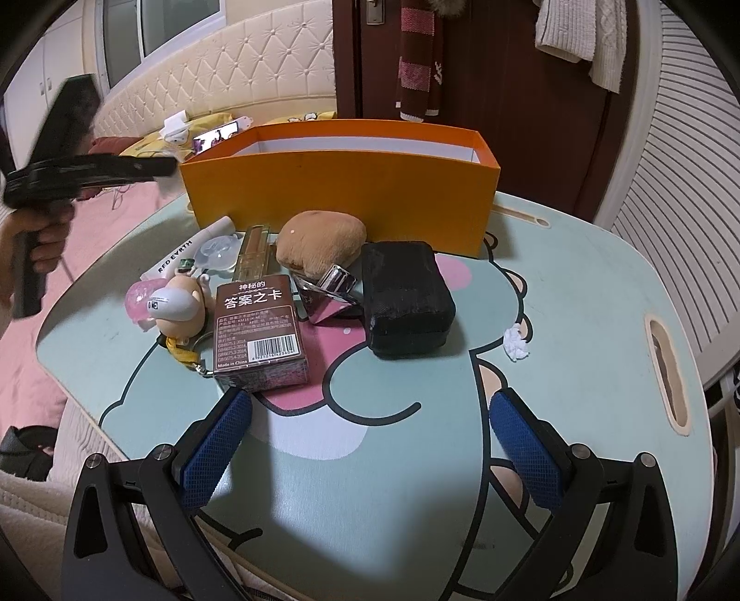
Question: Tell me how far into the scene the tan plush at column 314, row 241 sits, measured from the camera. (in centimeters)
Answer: 15.1 cm.

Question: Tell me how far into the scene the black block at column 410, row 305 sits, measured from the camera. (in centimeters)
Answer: 11.6 cm.

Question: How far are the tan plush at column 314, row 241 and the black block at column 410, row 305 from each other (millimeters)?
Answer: 68 mm.

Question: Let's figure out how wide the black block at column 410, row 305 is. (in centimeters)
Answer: 3.8 cm.

